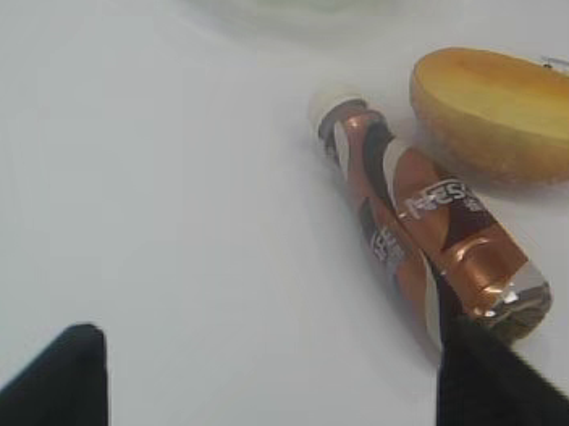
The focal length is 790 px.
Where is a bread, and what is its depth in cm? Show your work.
Location: (513, 120)
Opposite edges: (497, 179), (536, 64)
Size in the image = sqrt((536 - 497)^2 + (179 - 64)^2) = 121 px
Real size ≈ 6.5 cm
Distance from the camera = focal length * real size / size in the image = 790 * 6.5 / 121 = 42.4 cm
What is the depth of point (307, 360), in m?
0.379
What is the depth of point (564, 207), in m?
0.444
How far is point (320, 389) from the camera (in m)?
0.371
